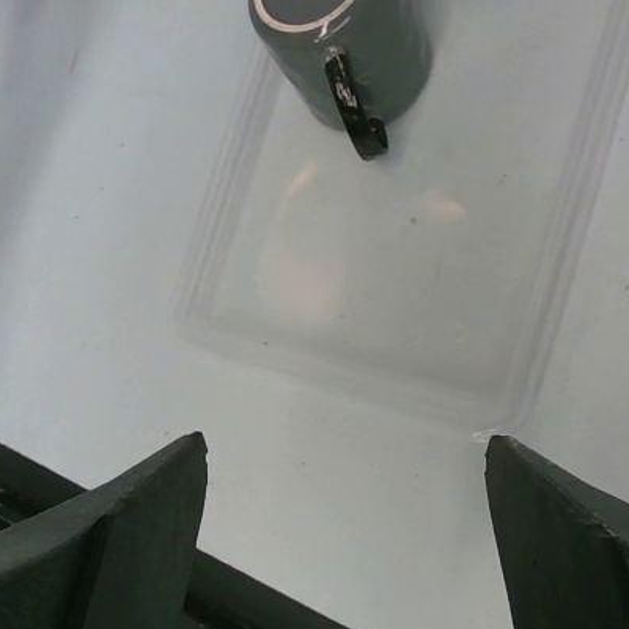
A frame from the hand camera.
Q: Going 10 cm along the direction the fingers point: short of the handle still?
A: Yes
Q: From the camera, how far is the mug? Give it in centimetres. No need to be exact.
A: 33 cm
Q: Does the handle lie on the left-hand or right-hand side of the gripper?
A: Right
